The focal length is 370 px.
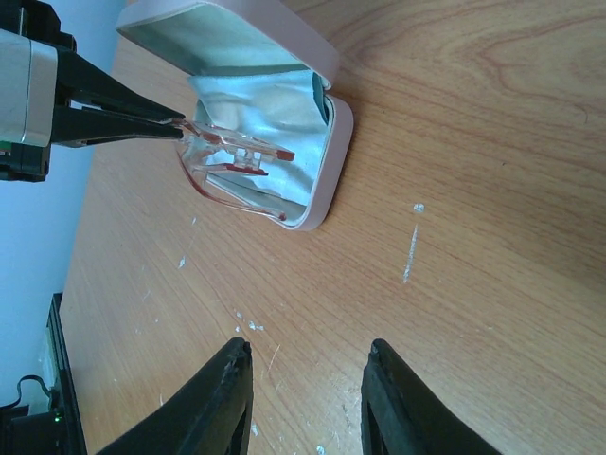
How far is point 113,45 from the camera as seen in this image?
0.64m

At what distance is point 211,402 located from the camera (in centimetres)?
6.5

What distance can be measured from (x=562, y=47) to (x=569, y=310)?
0.08m

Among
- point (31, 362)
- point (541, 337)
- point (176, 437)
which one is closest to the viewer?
point (176, 437)

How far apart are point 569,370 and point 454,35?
0.13 metres

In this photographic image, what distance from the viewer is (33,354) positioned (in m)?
0.77

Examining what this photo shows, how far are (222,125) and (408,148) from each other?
14.9 centimetres

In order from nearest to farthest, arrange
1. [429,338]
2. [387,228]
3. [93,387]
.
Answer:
[429,338] → [387,228] → [93,387]

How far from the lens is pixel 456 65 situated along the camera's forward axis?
14.6cm

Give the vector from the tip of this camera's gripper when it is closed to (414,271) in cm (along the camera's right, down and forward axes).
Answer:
(4.4, -1.4, 5.5)

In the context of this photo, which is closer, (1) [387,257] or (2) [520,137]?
(2) [520,137]

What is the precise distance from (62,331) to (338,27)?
0.70m

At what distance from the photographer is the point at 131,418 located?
1.197 feet

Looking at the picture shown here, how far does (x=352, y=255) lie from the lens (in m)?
0.18

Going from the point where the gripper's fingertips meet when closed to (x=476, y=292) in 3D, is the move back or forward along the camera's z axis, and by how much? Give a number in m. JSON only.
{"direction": "forward", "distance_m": 0.036}

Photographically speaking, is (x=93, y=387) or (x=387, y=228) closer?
(x=387, y=228)

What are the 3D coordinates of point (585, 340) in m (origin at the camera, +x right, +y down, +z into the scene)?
(0.082, 0.033, 0.107)

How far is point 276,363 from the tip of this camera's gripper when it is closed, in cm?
12.2

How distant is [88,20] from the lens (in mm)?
610

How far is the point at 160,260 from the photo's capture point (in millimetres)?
351

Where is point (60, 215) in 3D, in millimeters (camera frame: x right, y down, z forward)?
(-459, -19, 694)

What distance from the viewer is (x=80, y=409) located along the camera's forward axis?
51.0cm

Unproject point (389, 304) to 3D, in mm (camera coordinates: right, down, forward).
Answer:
(37, 34, 158)

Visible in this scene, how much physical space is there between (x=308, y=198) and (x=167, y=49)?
0.14 m

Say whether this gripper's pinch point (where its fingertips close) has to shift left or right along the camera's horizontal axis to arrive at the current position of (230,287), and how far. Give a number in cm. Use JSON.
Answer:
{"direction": "left", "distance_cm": 5.1}

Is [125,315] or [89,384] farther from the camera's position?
[89,384]

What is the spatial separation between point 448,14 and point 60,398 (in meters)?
0.69
